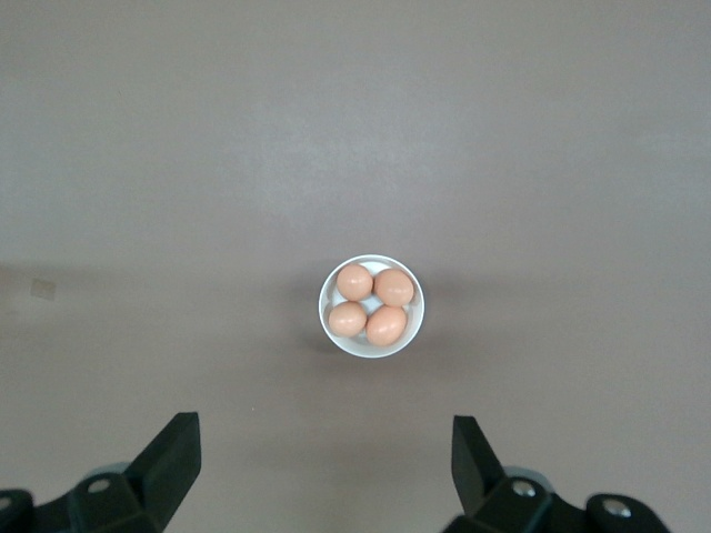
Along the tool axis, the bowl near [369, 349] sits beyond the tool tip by 0.328 meters.
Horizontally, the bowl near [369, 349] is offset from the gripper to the right.
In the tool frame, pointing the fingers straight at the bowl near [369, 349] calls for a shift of 0.027 meters right and 0.072 meters down.
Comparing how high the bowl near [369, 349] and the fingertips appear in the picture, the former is higher.
